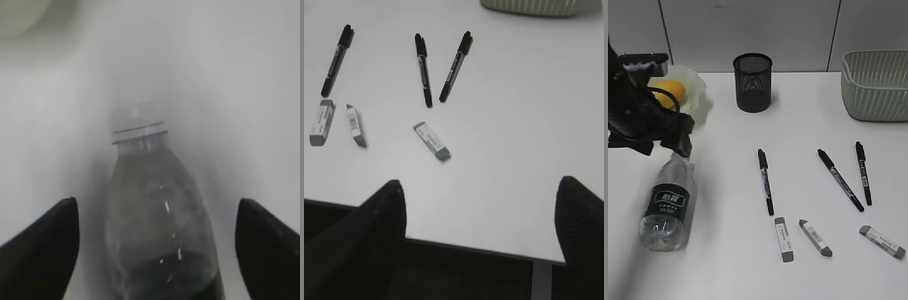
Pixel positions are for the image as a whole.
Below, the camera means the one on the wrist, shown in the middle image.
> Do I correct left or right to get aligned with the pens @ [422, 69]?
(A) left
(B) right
A
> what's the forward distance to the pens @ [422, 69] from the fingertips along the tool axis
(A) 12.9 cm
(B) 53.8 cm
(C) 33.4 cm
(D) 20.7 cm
C
